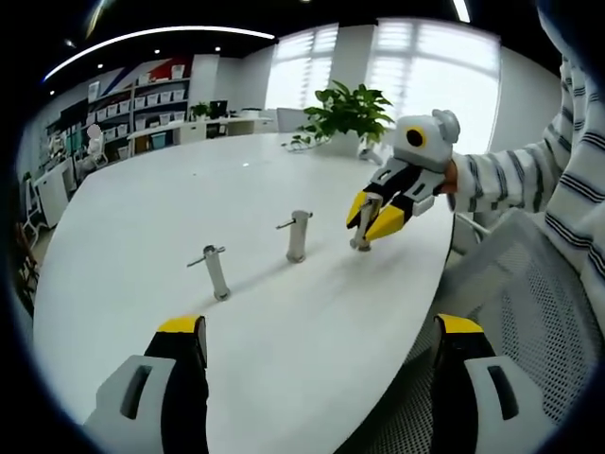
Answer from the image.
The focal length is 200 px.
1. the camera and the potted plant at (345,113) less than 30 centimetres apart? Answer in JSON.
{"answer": false}
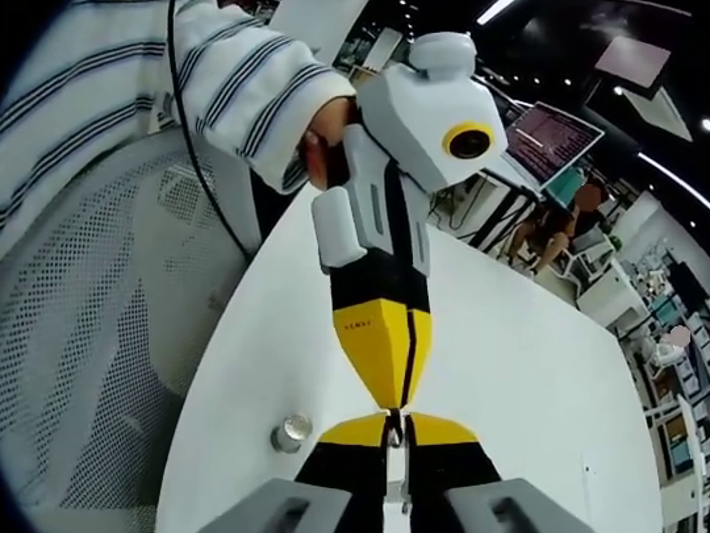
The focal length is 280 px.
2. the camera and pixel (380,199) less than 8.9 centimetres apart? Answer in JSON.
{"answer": false}
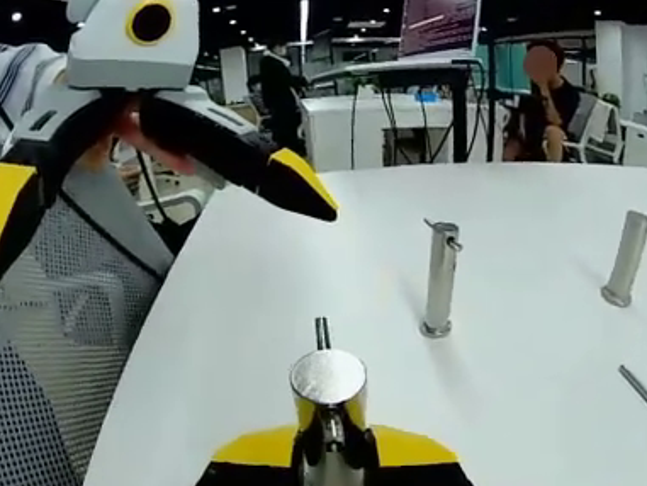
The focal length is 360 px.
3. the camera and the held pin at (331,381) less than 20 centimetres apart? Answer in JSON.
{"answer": true}
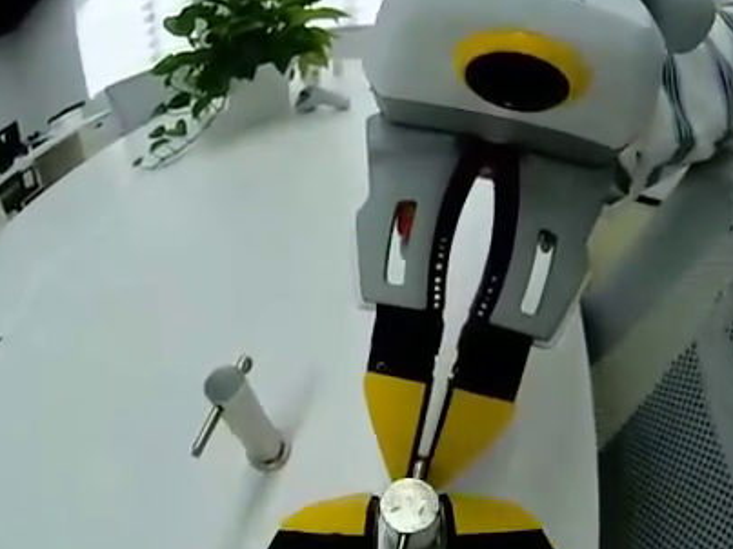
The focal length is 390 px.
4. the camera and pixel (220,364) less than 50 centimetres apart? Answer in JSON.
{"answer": true}
